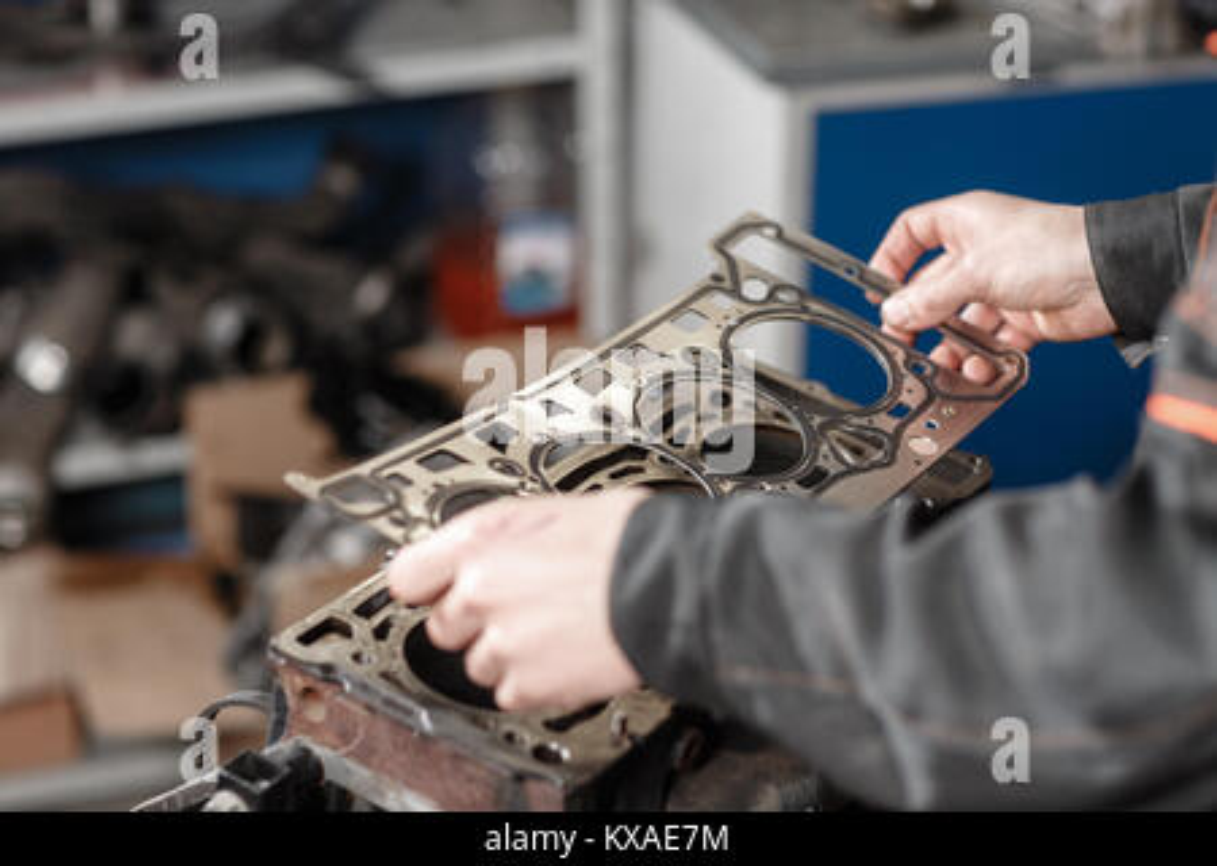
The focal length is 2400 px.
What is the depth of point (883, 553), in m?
1.035
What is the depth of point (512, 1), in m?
2.447
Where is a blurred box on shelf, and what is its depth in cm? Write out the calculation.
Location: (247, 453)
Edges: (198, 550), (290, 374)
Apparent span = √((290 − 198)² + (550 − 374)²) = 199 px
Real span ≈ 19.0 cm
Distance from the camera = focal length × real span ÷ apparent span = 2400 × 19.0 ÷ 199 = 229.1 cm
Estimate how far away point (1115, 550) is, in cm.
99.8
